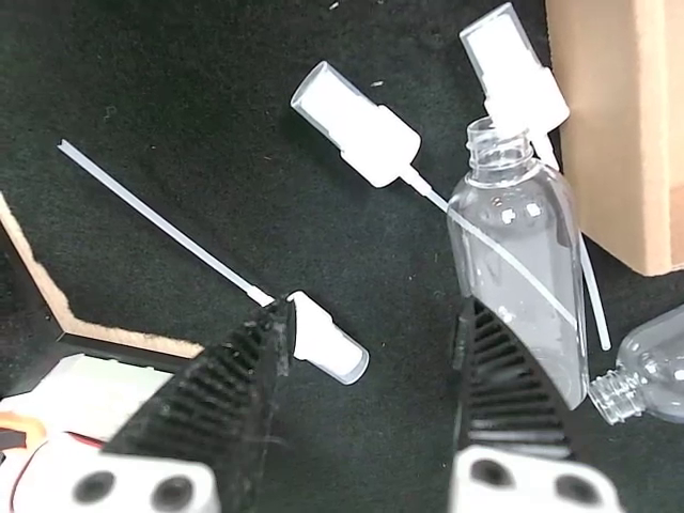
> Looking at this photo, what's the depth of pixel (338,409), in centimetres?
22.8
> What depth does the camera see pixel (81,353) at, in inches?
8.3
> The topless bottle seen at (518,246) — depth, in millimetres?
156
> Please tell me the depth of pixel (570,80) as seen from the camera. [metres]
0.159
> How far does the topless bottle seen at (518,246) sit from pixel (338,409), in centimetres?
11.9
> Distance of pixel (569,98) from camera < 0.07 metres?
no
